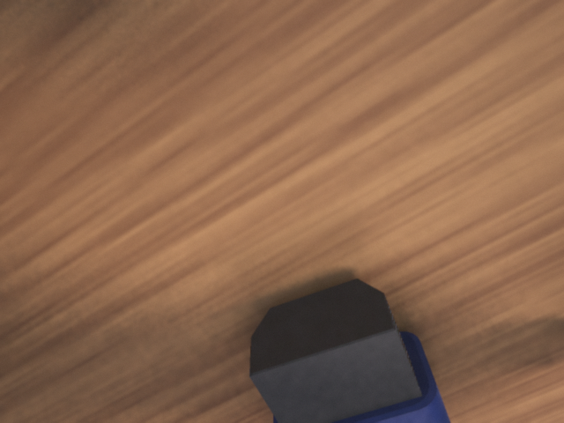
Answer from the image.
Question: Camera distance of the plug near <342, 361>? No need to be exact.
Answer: 3 inches.

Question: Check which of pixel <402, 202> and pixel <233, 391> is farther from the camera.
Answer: Pixel <233, 391>.

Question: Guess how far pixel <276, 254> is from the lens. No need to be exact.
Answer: 3 inches.

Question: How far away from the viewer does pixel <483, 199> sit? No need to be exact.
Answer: 3 inches.

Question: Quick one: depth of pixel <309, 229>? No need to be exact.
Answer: 3 inches.

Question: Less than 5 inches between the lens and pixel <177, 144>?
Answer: Yes.

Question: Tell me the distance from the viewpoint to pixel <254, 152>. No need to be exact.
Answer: 3 inches.

